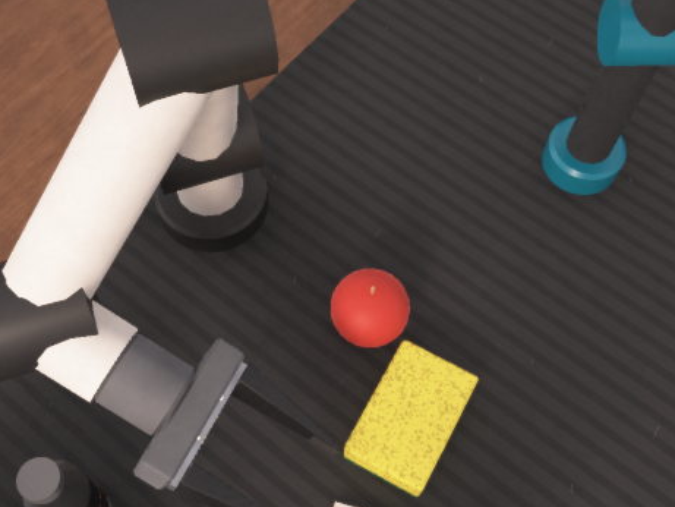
| camera range to the bottle at (65, 500) | 608 millimetres |
| the sponge at (410, 418) depth | 725 millimetres |
| pixel (240, 191) z-depth | 809 millimetres |
| larger camera distance pixel (467, 409) or pixel (30, 239) | pixel (467, 409) |
| closer one (pixel (457, 377), pixel (154, 430)) | pixel (154, 430) |
| pixel (555, 169) distance to camera | 851 millimetres |
